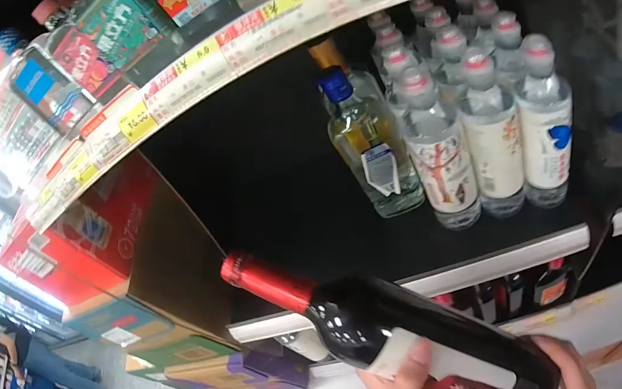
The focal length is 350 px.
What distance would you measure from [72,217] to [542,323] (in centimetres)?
81.7

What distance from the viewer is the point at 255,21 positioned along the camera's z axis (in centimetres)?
18.1

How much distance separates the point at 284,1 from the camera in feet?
0.569

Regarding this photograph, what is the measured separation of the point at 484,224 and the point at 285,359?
475 mm

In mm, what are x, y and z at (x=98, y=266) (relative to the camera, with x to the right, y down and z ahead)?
(-273, 79, 384)

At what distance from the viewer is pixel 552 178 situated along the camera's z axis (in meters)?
0.344

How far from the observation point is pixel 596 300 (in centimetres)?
50.7

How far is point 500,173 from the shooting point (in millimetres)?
355

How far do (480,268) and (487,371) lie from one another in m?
0.190

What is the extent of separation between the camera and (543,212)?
1.373ft

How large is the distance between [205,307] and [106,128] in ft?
1.270

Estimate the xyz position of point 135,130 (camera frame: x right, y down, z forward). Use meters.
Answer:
(-0.122, -0.049, 0.224)

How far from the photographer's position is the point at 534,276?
48.6 centimetres

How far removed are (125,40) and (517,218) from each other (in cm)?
51.2

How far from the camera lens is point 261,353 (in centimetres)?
61.7

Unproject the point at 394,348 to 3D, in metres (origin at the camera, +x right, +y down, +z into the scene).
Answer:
(0.056, 0.104, 0.219)

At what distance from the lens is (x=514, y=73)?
1.032 feet
